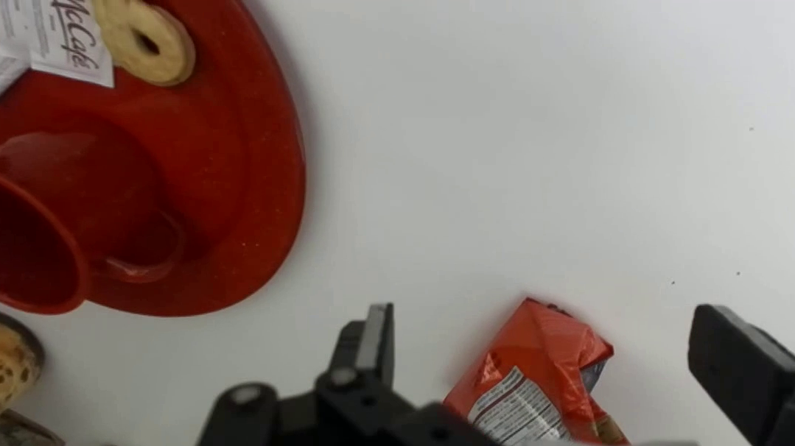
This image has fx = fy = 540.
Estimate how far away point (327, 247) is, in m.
0.340
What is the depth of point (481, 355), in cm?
34.0
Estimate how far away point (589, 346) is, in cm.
31.0
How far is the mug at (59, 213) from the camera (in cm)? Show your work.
Real size ≈ 9.0 cm
Edges: (31, 131), (87, 293)
Size in the image = √((87 - 31)² + (293 - 131)²) = 171 px
Depth = focal length · real size / size in the image = 540 · 9.0 / 171 = 28.4 cm
